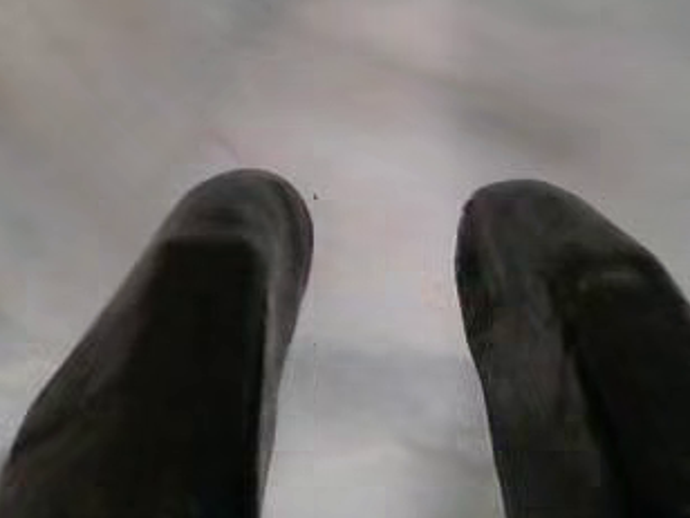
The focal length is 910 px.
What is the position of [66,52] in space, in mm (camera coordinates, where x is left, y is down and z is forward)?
(186, -137, 580)

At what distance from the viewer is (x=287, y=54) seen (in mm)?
578

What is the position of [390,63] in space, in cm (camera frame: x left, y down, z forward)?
(-3.0, -12.8, 57.8)

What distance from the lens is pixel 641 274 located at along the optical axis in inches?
2.93

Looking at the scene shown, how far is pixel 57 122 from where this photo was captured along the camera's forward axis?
1.920 ft

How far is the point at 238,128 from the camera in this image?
0.582m

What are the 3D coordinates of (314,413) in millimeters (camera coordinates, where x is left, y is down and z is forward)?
(20, 99, 600)

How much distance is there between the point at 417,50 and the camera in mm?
577

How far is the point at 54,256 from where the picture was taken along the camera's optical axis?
1.956 ft

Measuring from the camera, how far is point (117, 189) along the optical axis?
58.9 cm

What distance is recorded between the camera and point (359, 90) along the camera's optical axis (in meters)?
0.579

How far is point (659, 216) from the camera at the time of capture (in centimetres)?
58.3

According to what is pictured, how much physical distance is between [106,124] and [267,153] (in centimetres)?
10.9
